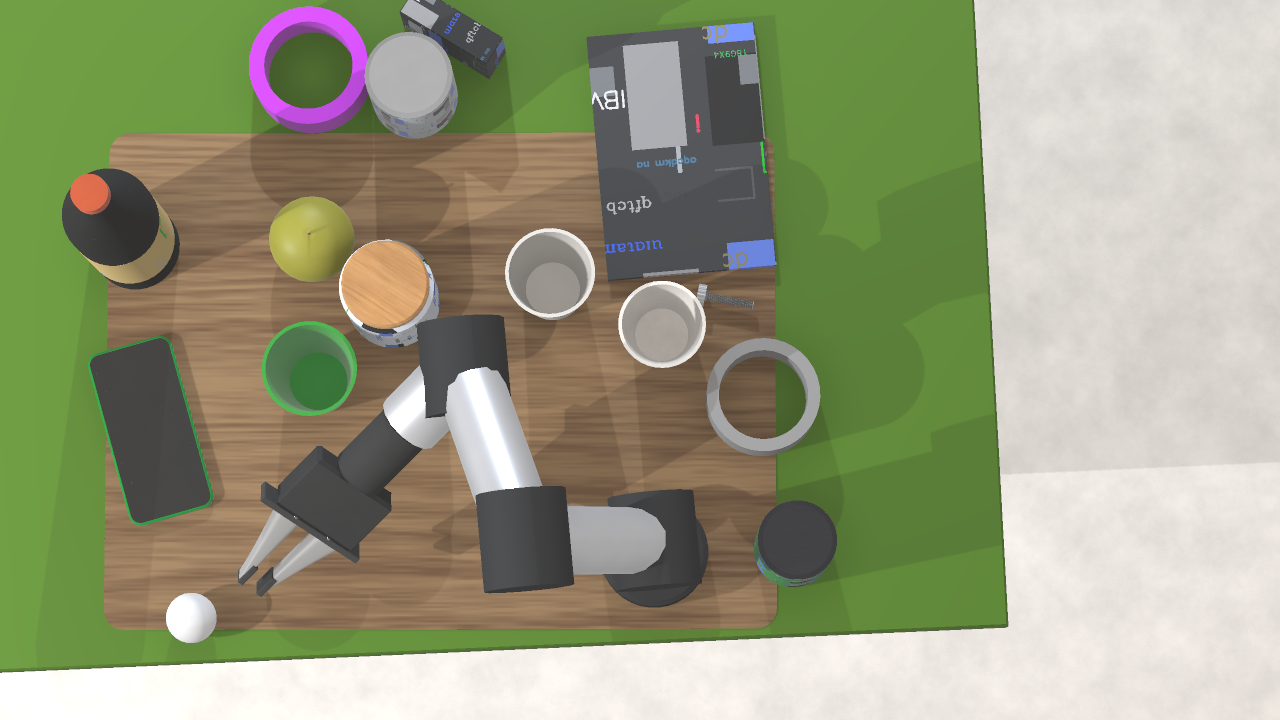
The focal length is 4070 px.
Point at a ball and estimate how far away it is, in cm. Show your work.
Pixel: (191, 618)
Endpoints: (166, 618), (216, 618)
Size in the image = 216 - 166 = 50 px
Actual size: about 4.2 cm
Depth = focal length * actual size / size in the image = 4070 * 4.2 / 50 = 341.9 cm
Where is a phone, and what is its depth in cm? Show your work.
Pixel: (150, 430)
Endpoints: (127, 345), (174, 516)
Size in the image = sqrt((174 - 127)^2 + (516 - 345)^2) = 177 px
Actual size: about 15.3 cm
Depth = focal length * actual size / size in the image = 4070 * 15.3 / 177 = 351.8 cm
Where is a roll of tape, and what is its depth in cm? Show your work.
Pixel: (293, 28)
Endpoints: (249, 69), (364, 69)
Size in the image = 364 - 249 = 115 px
Actual size: about 9.9 cm
Depth = focal length * actual size / size in the image = 4070 * 9.9 / 115 = 350.4 cm
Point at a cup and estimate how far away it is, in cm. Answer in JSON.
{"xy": [550, 273], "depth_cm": 351.5}
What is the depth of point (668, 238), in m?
3.512
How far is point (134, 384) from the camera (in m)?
3.499
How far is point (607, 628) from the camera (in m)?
3.484
